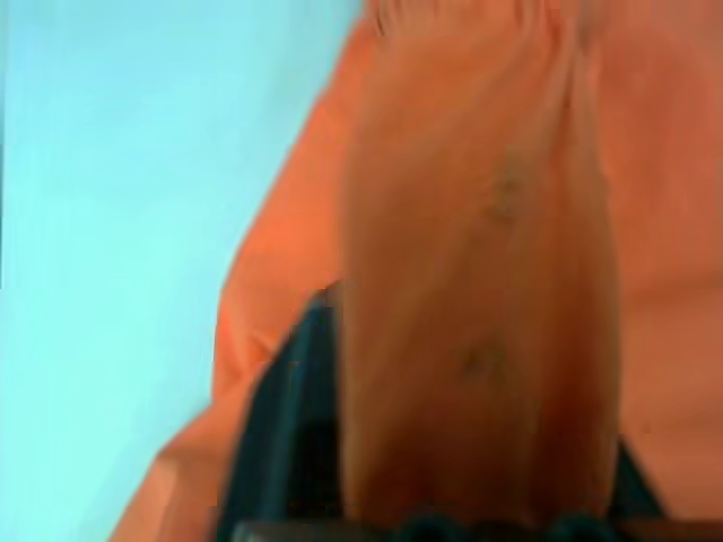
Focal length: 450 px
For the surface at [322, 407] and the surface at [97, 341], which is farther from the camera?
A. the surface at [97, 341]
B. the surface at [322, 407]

A

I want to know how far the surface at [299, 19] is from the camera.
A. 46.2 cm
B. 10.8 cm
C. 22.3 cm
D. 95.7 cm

C

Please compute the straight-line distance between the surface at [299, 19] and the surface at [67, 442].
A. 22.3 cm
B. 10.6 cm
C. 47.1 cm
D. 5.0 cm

A

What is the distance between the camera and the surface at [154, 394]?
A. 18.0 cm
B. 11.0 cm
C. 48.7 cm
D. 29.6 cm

A

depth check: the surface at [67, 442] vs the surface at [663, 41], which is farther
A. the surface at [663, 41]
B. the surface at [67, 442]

B

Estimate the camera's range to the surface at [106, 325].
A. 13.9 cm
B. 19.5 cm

B

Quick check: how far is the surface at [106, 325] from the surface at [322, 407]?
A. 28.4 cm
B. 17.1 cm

B

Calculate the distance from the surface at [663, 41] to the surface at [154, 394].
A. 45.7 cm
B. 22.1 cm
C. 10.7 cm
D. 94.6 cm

B

